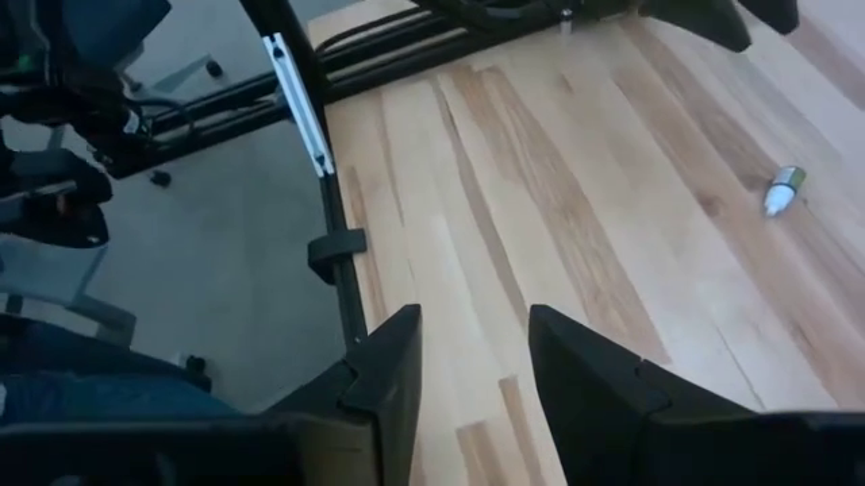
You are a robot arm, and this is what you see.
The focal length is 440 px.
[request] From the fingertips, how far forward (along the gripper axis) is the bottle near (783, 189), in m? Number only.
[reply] 0.27
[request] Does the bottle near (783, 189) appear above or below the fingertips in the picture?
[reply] above
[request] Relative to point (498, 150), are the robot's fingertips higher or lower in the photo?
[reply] lower
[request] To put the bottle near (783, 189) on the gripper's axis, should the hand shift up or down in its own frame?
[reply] down
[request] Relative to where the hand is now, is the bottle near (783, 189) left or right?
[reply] right
